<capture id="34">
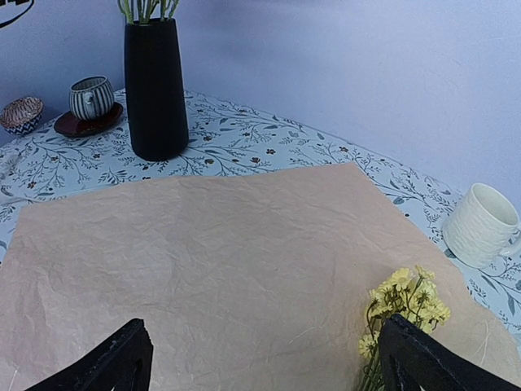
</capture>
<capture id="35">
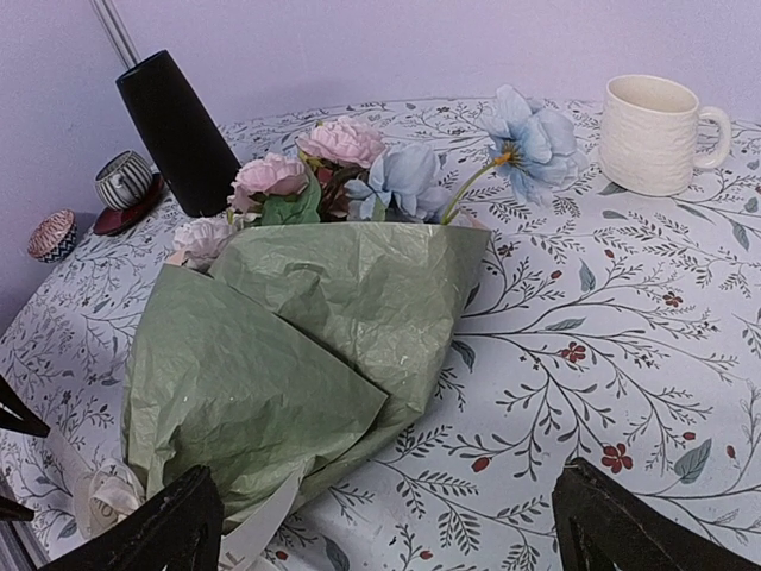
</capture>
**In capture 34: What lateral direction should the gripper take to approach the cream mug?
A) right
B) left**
A

